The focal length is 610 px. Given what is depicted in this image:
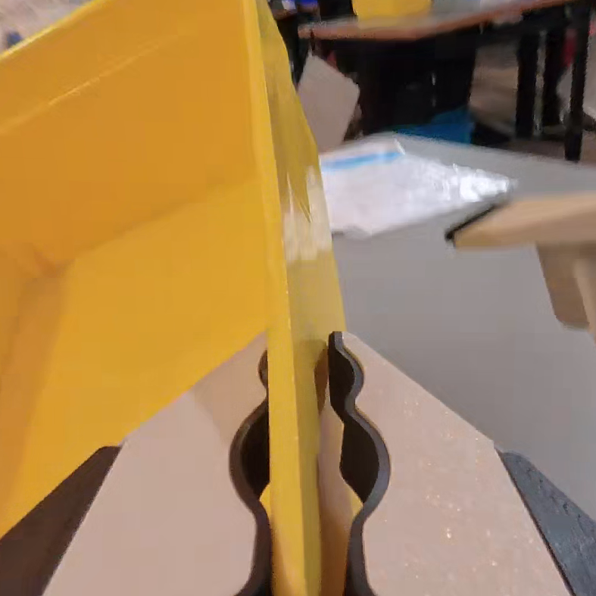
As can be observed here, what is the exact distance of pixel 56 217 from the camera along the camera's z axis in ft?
1.129

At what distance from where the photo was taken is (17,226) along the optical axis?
1.130 feet

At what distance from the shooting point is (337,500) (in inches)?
4.79

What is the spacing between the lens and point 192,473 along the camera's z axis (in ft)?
0.285

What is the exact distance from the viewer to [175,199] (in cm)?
34.2

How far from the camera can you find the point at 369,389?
4.23 inches

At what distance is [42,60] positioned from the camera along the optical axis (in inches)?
11.89

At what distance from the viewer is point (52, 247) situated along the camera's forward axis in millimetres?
352
